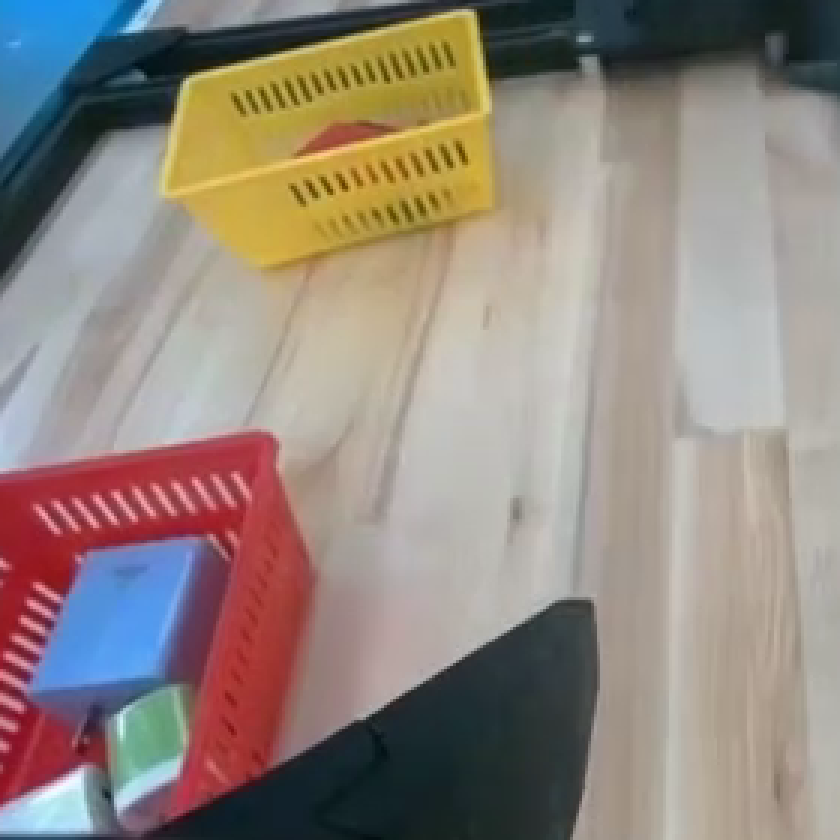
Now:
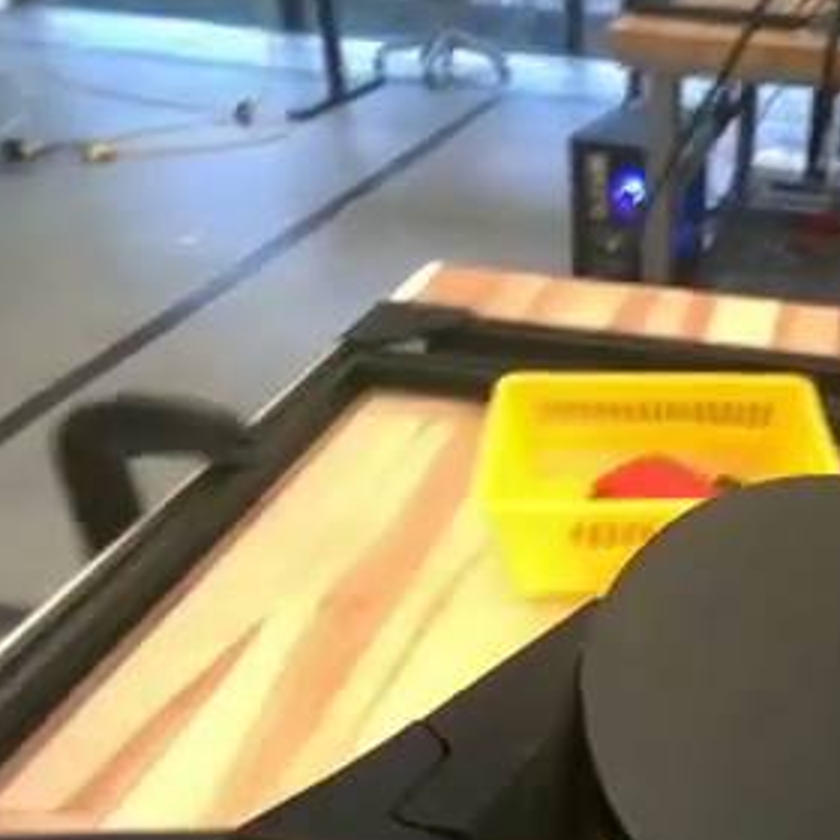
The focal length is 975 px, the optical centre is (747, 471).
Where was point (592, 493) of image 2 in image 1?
[299, 167]
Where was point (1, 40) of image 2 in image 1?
out of view
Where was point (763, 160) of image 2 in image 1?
out of view
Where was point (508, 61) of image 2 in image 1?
out of view
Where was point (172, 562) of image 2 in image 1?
out of view
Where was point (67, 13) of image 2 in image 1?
out of view
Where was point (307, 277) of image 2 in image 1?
hidden
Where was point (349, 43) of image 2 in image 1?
out of view
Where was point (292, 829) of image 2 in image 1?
on the gripper
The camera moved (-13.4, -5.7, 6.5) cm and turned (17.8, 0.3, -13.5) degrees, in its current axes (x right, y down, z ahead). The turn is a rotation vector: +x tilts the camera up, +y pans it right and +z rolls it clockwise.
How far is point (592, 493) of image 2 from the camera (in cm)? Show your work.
In image 1: (299, 167)
Lens distortion: small
Without the rotation = (299, 167) rotated by (-17.8, -0.3, 13.5) degrees = (364, 386)
Disparity in x = 364 − 592 = -228 px
Pixels from centre = 364 − 747 = -383 px
Depth = (focal length × move right − pixels from centre × move ahead) / disparity = (975 × (-13.4) − (-383) × 6.5) / (-228) = (-13065 − (-2489.5)) / (-228) = -10575.5 / (-228) = 46.4 cm
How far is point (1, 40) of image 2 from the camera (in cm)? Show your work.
In image 1: out of view, so can't triangulate
Depth ≈ 424.4 cm
